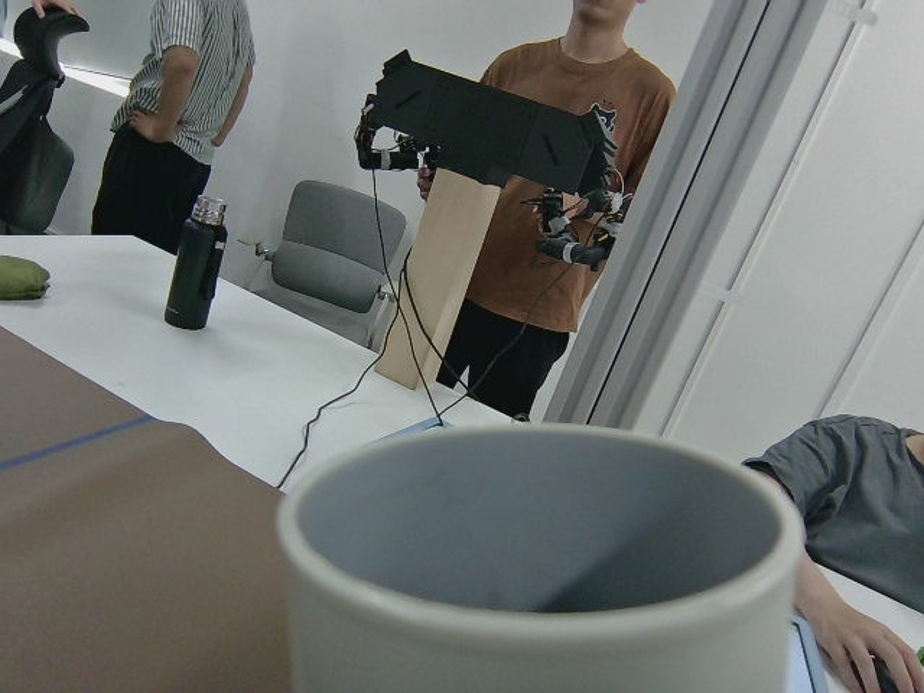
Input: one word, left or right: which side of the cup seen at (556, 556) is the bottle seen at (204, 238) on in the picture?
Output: Left.
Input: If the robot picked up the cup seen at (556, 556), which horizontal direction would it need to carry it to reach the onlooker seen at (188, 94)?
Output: Left.
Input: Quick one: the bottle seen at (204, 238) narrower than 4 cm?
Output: No.
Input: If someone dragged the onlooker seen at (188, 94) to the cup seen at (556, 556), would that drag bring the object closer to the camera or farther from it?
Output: Closer.
